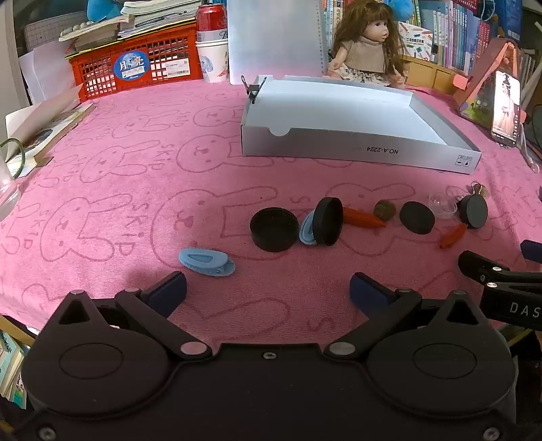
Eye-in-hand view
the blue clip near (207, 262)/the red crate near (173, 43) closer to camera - the blue clip
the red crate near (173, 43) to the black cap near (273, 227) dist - 56 centimetres
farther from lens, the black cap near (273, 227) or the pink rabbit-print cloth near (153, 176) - the pink rabbit-print cloth
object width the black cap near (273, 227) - 3 centimetres
